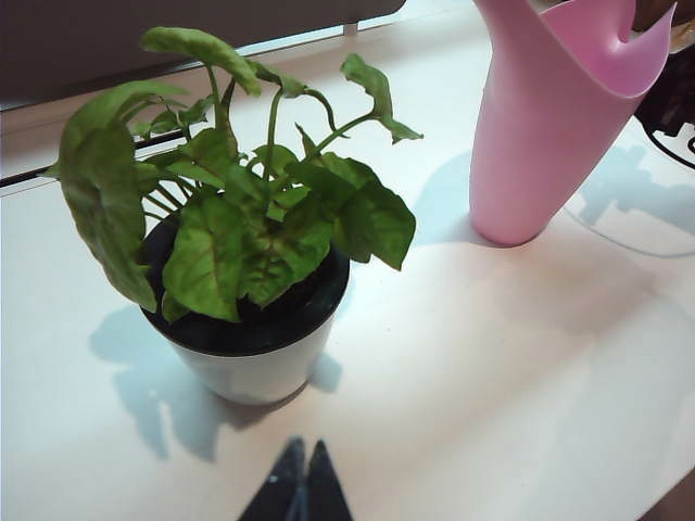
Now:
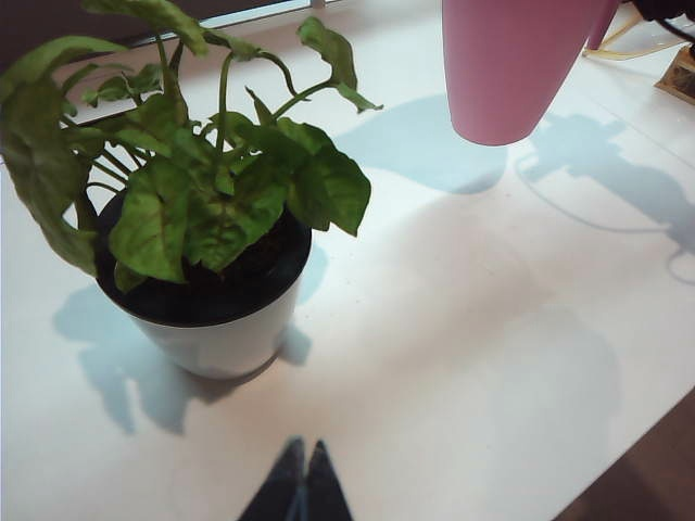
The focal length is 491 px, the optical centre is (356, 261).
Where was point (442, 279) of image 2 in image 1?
[473, 309]
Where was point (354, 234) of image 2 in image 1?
[398, 269]
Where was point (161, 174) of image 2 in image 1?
[213, 209]
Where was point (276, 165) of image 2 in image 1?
[323, 201]
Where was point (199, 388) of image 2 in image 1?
[230, 413]
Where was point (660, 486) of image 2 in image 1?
out of view
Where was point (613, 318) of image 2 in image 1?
[649, 354]
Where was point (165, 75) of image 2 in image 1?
[217, 111]
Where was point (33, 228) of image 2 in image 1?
[72, 248]
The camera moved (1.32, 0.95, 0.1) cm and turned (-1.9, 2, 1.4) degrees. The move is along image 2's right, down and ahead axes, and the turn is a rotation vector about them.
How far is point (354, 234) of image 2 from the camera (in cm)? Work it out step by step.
Same point in image 1: (398, 269)
Lens distortion: small
With the camera's turn undone = (398, 269) rotated by (1.9, -2, -1.4) degrees = (381, 252)
Shift in x = 381 - 354 = 27 px
Pixels from centre = 381 - 356 = 25 px
Depth = (focal length * move right - pixels from centre * move ahead) / shift = (491 * 1.32 - 25 * 0.1) / 27 = (648.12 - 2.5) / 27 = 645.62 / 27 = 23.9 cm
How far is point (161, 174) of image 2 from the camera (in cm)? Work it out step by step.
Same point in image 1: (213, 209)
Lens distortion: small
With the camera's turn undone = (213, 209) rotated by (1.9, -2, -1.4) degrees = (192, 196)
Shift in x = 192 - 161 = 31 px
Pixels from centre = 192 - 356 = -164 px
Depth = (focal length * move right - pixels from centre * move ahead) / shift = (491 * 1.32 - (-164) * 0.1) / 31 = (648.12 - (-16.4)) / 31 = 664.52 / 31 = 21.4 cm
